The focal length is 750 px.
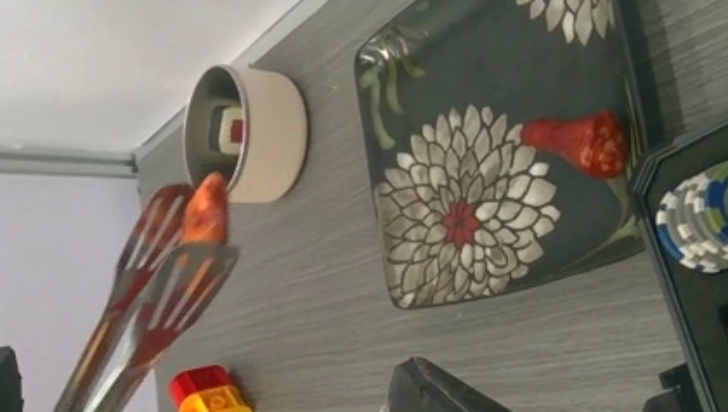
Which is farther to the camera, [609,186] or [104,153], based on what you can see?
[104,153]

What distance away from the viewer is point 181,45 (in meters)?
0.722

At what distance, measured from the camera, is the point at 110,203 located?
0.991 meters

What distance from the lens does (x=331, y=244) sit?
608mm

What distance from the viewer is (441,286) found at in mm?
482

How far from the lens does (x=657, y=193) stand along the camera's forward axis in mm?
342

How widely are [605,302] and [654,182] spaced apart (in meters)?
0.093

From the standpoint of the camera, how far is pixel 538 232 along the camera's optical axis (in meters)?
0.439

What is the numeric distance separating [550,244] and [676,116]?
0.086 meters

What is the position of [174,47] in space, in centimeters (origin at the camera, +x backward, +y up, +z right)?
(-72.0, 15.3, -18.4)

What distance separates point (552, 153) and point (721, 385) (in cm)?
16.0

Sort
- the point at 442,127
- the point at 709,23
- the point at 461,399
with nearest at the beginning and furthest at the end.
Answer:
the point at 461,399 → the point at 709,23 → the point at 442,127

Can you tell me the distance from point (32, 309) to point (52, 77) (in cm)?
32.1

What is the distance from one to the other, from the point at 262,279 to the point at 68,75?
0.295m

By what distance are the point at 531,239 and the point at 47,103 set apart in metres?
0.580

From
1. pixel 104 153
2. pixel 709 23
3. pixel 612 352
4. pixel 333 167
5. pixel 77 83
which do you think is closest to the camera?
pixel 709 23

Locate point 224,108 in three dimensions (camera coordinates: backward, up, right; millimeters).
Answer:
(-671, 87, -126)

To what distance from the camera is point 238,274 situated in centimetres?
72.9

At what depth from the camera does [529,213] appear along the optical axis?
1.462ft

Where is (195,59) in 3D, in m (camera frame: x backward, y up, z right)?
(-0.756, 0.148, -0.172)

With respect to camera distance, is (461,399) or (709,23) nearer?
(461,399)

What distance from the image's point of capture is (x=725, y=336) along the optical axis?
31.6 centimetres
